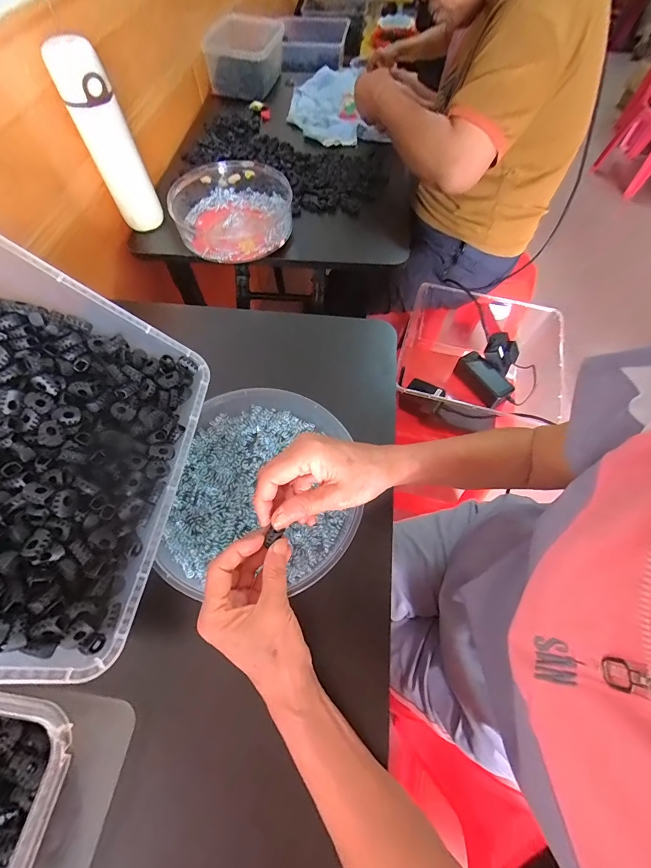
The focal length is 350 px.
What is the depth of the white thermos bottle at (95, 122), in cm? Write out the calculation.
Edge pixels: (58, 35), (155, 229)
Real span ≈ 32.9 cm
Span in the image = √((155 - 58)² + (229 - 35)²) = 217 px
Distance from the camera = focal length × real span / span in the image = 350 × 32.9 / 217 = 53.1 cm
